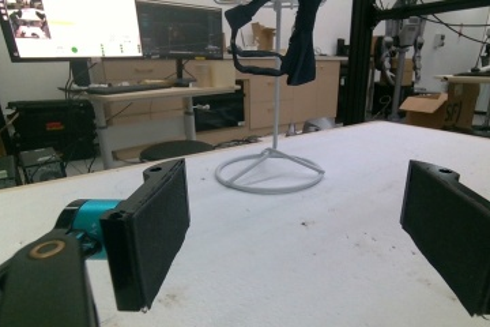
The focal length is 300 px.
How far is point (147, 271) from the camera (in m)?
0.072
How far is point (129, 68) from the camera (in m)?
2.318
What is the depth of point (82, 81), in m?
1.565
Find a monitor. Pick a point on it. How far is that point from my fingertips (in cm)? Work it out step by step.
Where the fingertips would meet: pixel (292, 183), depth ≈ 11.4 cm
Monitor: pixel (181, 27), depth ≈ 182.1 cm
Ahead = object depth - fingertip depth = 182.1 - 11.4 = 170.7 cm
Right of the fingertips ≈ -53.8 cm
Down from the fingertips ≈ -84.6 cm
Distance = sqrt(ahead^2 + right^2 + down^2) = sqrt(170.7^2 + (-53.8)^2 + (-84.6)^2) = 198.0 cm
